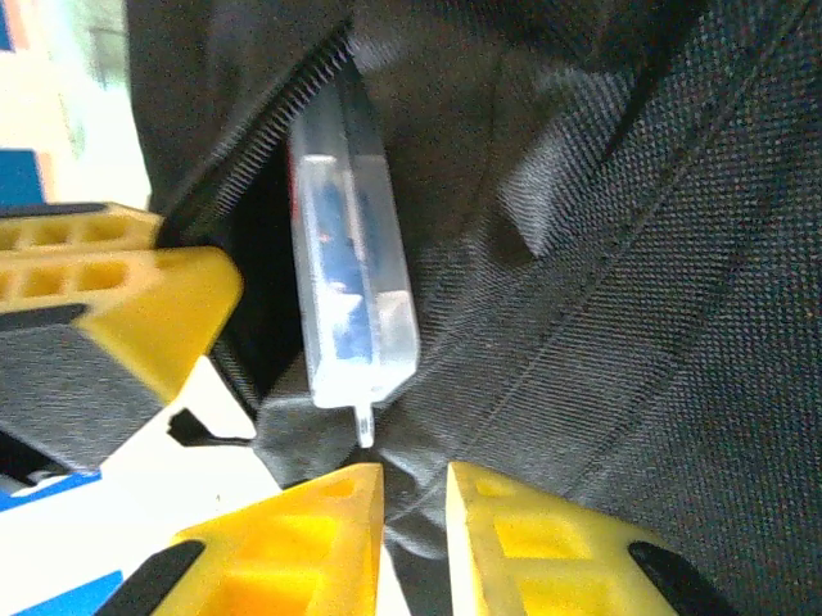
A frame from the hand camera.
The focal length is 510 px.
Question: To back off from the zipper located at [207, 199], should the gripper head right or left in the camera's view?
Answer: right

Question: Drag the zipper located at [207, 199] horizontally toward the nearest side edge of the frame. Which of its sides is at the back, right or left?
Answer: right

